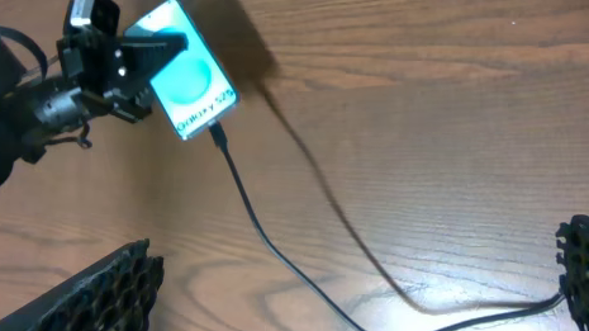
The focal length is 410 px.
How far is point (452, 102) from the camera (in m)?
0.360
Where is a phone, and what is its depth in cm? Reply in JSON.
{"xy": [191, 85], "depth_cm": 40.2}
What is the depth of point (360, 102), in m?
0.401
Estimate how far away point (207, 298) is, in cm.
46.5
